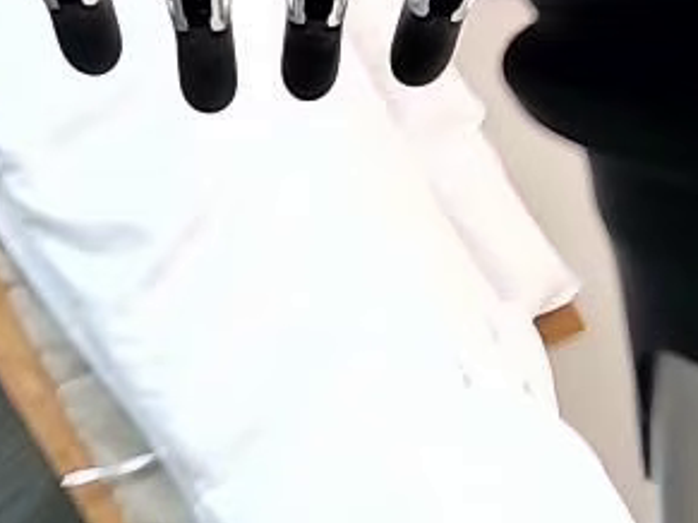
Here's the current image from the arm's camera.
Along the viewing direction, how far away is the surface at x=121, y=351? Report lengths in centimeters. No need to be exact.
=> 52 cm
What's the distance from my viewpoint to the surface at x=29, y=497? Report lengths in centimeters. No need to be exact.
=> 88 cm
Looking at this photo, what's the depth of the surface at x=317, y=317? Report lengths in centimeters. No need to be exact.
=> 57 cm
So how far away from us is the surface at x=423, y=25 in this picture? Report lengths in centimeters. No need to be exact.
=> 17 cm
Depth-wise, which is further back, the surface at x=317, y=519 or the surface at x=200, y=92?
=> The surface at x=317, y=519
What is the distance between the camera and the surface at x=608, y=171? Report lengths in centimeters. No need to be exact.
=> 7 cm
